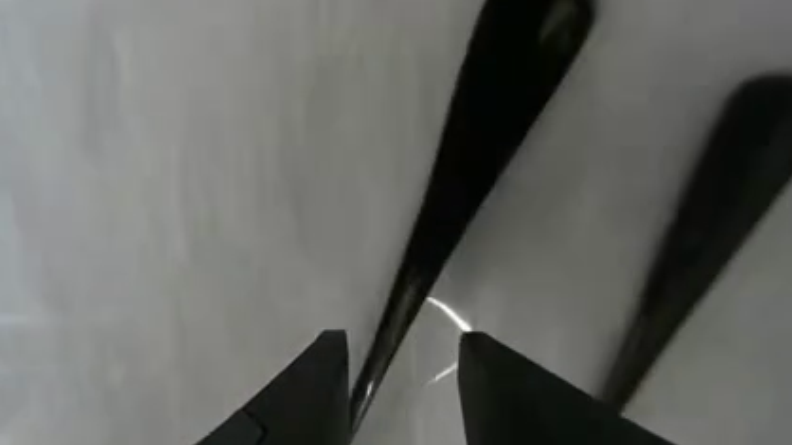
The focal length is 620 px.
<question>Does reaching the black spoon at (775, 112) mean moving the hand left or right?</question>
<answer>right</answer>
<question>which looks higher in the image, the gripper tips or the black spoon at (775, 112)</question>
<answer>the black spoon at (775, 112)</answer>
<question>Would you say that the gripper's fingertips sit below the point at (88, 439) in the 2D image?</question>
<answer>no</answer>
